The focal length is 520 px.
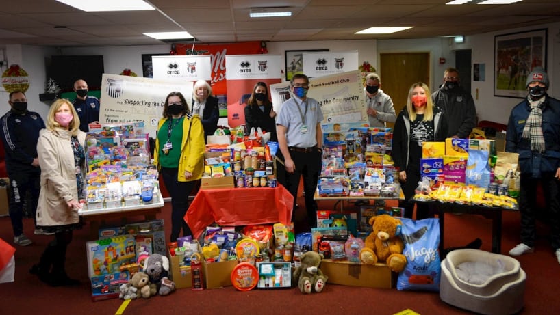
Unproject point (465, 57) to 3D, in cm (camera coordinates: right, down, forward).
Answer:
(366, -197, 1020)

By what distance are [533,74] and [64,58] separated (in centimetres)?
782

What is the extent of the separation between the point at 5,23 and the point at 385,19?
440cm

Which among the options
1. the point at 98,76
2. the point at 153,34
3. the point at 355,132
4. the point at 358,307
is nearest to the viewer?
the point at 358,307

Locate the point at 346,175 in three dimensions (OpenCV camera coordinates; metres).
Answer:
(0.57, 0.16, 4.41)

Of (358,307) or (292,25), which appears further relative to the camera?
(292,25)

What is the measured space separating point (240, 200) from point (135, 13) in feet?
7.23

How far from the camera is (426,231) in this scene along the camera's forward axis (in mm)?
3896

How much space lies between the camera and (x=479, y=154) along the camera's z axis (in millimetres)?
3982

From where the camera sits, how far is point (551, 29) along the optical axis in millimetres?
7188

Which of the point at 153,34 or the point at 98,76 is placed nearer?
the point at 153,34

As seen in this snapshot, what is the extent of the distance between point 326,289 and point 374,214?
2.68 ft

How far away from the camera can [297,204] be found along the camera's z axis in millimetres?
6559

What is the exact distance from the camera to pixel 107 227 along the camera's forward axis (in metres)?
4.20

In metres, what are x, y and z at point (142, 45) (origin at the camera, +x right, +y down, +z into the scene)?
(-2.57, -2.09, 9.62)

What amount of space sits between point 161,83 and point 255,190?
194 cm

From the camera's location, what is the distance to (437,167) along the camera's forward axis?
405 cm

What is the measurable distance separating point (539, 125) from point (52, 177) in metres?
3.96

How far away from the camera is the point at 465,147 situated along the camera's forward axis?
4008 millimetres

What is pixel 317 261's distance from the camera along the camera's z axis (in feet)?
13.2

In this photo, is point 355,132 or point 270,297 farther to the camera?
point 355,132

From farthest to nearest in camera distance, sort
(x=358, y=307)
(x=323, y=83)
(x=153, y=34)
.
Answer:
(x=153, y=34) > (x=323, y=83) > (x=358, y=307)

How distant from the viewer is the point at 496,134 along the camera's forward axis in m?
7.05
